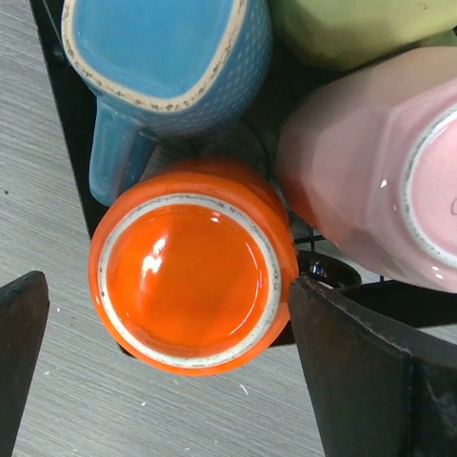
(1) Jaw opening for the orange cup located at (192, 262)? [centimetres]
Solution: 8.0 centimeters.
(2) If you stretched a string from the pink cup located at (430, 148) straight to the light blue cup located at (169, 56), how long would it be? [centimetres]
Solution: 7.4 centimeters.
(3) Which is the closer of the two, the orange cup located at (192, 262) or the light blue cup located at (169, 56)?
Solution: The light blue cup.
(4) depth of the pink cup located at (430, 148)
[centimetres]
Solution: 10.5 centimeters.
